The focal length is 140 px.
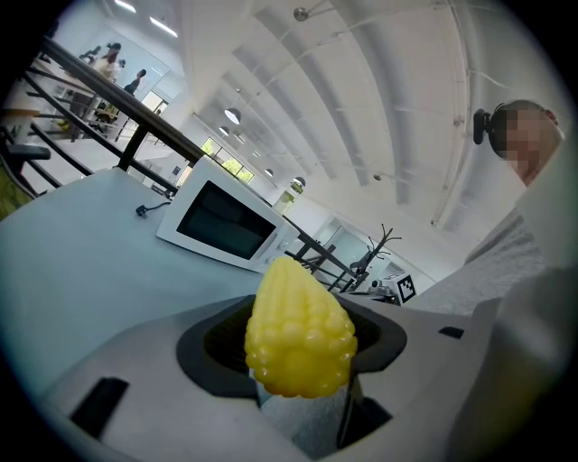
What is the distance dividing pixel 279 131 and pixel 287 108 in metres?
1.420

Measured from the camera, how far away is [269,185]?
286.97 inches

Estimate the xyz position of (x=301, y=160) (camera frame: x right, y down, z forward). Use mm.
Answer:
(470, -3137, 5696)

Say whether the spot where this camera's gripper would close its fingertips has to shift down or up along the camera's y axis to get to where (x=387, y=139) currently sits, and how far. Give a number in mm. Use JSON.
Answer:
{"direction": "up", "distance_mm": 1856}

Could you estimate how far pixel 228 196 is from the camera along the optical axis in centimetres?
34.9

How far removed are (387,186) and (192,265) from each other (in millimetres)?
4627

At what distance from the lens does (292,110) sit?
11.143ft

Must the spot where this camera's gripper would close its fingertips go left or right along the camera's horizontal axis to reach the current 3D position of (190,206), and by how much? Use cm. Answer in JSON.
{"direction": "left", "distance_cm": 27.0}

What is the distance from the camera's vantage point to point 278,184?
7.184 meters

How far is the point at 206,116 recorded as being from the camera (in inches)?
193.70

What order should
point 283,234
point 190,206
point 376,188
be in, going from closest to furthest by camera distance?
point 190,206, point 283,234, point 376,188

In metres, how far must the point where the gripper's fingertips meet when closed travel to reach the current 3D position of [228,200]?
0.333

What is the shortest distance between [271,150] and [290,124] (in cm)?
252.0

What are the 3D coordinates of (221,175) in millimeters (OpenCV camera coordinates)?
(-176, -140, 313)

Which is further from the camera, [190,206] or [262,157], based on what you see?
[262,157]

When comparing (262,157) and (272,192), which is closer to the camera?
(262,157)

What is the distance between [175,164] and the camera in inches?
204.48

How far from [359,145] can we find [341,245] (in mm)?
3936

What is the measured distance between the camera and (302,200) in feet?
20.405

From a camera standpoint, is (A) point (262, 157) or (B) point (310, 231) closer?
(B) point (310, 231)

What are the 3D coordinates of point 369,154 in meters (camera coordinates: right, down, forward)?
(2.138, -2.043, 3.110)

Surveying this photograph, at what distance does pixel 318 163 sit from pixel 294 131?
5.160ft

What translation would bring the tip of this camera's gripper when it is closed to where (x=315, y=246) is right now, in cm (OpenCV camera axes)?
(24.1, 11.4, 122.8)

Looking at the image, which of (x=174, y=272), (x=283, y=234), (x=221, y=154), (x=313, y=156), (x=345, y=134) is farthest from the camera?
(x=221, y=154)

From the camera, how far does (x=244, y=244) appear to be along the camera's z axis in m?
0.453

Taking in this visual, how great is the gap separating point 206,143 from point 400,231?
8883 mm

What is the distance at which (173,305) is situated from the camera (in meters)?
0.198
